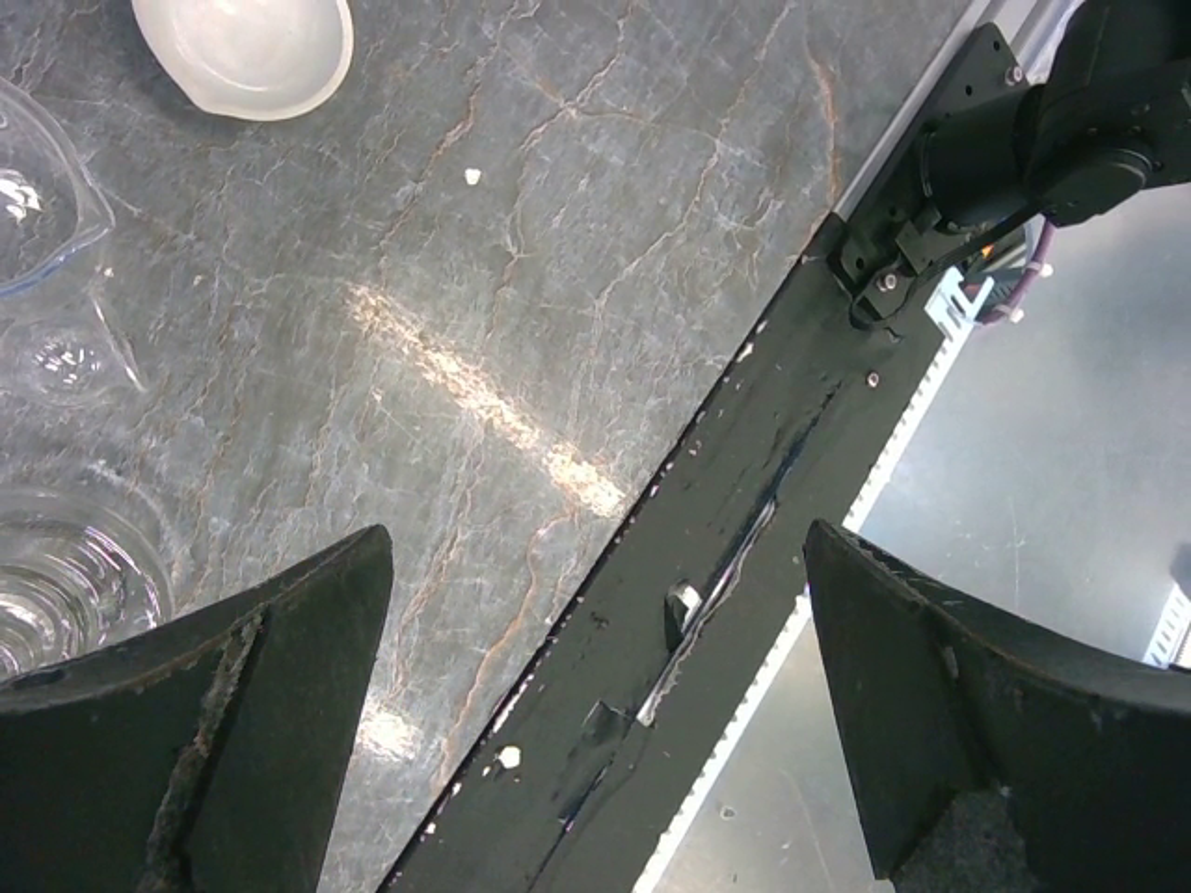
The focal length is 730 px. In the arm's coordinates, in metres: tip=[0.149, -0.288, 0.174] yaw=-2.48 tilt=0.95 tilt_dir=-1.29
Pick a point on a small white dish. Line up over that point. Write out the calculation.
Small white dish: pixel (257, 60)
Going straight down, the gripper lands at: (414, 486)
Error right in the picture ~ -0.057 m
Error up in the picture ~ 0.150 m
Picture right, in the arm's axes = (cos(yaw), sin(yaw)) = (cos(-2.48), sin(-2.48)) = (-0.789, -0.614)
Picture up, in the arm's axes = (-sin(yaw), cos(yaw)) = (0.614, -0.789)
Move = error right * picture right + error up * picture up = -0.057 * (-0.789, -0.614) + 0.150 * (0.614, -0.789) = (0.137, -0.083) m
New position = tip + move = (0.149, -0.288) + (0.137, -0.083) = (0.286, -0.371) m
Distance to move = sqrt(0.137**2 + (-0.083)**2) = 0.160 m
Lined up already (within 0.02 m)? 0.160 >= 0.02, so no
